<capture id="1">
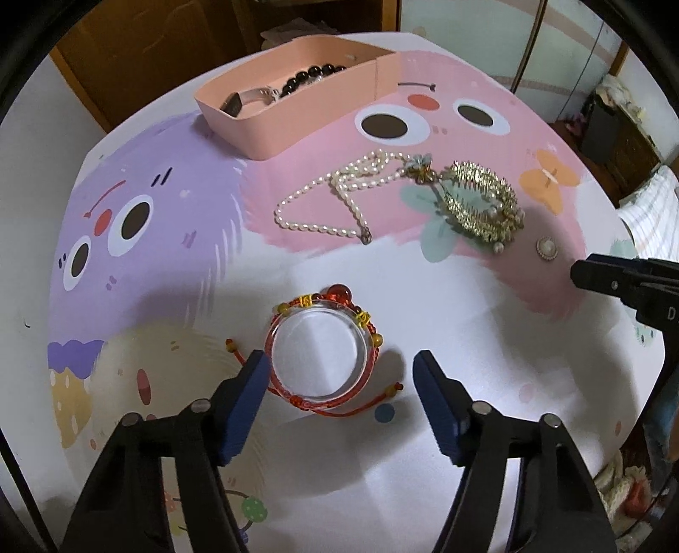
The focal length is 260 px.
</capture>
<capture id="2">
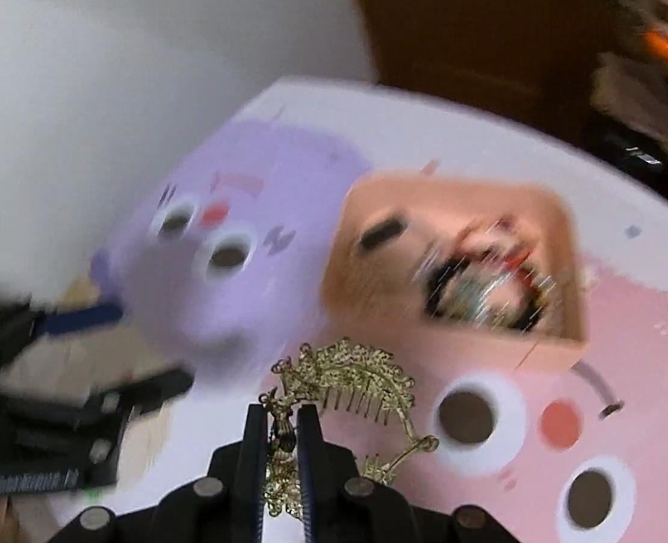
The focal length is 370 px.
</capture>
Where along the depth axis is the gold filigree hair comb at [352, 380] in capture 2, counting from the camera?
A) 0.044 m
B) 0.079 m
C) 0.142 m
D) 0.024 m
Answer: C
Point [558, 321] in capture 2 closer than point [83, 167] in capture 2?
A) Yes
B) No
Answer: A
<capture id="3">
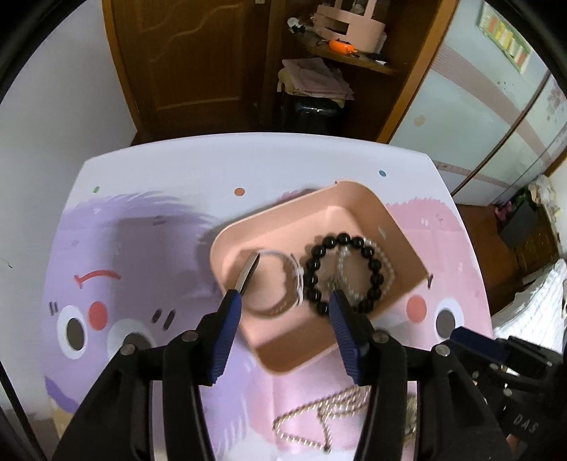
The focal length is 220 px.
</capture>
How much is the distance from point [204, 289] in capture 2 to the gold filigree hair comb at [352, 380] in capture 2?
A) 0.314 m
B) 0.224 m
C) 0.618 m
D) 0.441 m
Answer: B
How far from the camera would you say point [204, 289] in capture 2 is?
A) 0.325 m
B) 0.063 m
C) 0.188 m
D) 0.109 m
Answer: A
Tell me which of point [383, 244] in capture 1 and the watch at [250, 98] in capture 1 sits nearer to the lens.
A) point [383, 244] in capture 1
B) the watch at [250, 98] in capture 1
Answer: A
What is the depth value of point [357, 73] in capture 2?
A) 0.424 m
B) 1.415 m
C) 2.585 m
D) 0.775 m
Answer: B
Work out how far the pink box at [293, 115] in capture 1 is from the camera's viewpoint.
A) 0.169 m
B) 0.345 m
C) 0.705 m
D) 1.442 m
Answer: A
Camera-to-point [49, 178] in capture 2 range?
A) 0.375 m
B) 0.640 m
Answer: B
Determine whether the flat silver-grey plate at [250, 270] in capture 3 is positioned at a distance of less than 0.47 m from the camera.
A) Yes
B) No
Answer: A
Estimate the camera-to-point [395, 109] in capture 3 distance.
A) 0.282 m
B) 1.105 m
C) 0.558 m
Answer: C
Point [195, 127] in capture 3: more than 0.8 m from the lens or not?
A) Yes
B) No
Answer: A
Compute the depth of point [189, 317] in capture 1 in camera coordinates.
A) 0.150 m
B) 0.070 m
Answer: A
